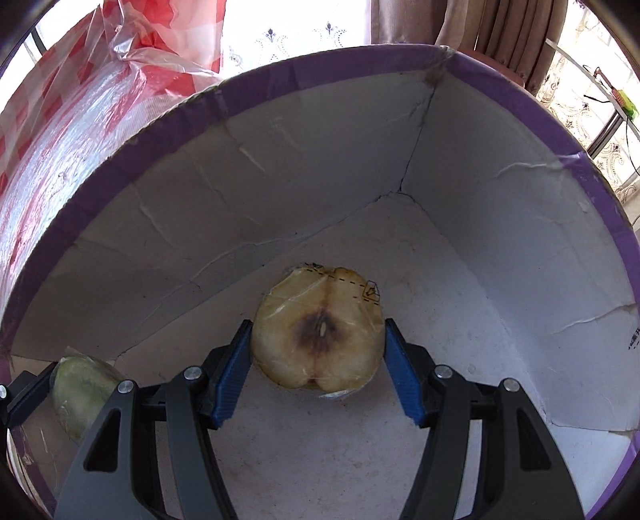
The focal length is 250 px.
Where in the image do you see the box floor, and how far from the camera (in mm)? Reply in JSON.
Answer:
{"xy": [320, 447], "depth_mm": 117}

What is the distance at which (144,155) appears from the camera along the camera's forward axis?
6.1cm

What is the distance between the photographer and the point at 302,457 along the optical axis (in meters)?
0.115

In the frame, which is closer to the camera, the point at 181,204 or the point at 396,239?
the point at 181,204

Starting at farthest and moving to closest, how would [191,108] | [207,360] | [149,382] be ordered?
[149,382] > [207,360] > [191,108]

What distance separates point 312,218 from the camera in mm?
147

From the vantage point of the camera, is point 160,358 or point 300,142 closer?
point 300,142

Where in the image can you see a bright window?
(300, 24)

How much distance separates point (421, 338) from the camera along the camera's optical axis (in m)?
0.136

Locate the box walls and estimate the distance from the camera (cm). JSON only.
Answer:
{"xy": [480, 168], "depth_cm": 10.2}

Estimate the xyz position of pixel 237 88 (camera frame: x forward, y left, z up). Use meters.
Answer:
(0.062, 0.027, 0.057)

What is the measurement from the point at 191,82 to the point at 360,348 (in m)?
0.148

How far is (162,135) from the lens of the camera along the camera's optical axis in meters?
0.061

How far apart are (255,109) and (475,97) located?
0.094 meters

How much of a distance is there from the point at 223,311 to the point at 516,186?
0.184 metres

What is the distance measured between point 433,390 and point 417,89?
0.407ft

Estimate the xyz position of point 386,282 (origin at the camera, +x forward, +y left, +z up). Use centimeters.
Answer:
(14.9, -4.2, -1.2)

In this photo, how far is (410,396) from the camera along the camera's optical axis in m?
0.072

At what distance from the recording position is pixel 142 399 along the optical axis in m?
0.061

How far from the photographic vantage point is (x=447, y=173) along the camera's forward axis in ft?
0.407
